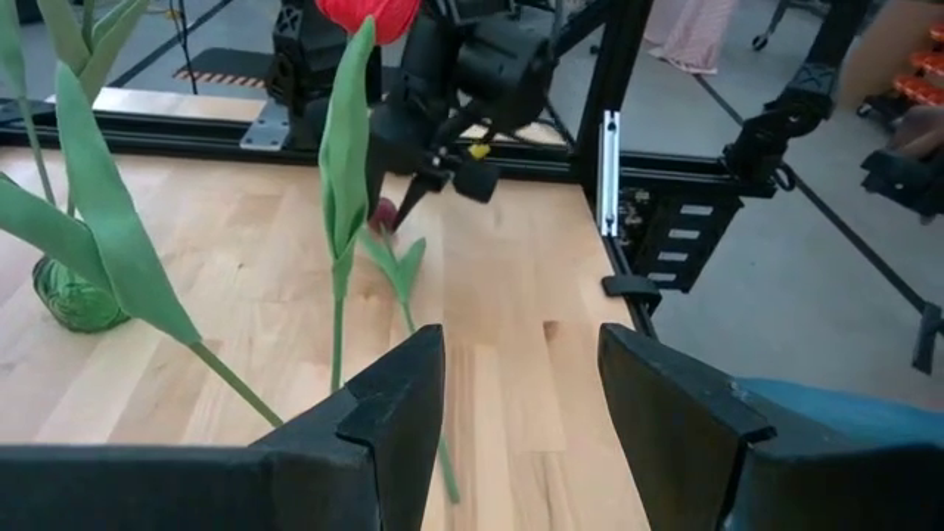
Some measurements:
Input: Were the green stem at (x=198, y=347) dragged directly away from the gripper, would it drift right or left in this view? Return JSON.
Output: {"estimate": "left"}
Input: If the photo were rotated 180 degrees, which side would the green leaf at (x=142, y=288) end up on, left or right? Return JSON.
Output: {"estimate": "right"}
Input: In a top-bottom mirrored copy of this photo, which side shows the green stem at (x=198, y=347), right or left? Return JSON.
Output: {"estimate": "left"}
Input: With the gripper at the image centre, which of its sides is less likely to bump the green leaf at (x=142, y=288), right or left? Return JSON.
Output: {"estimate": "right"}
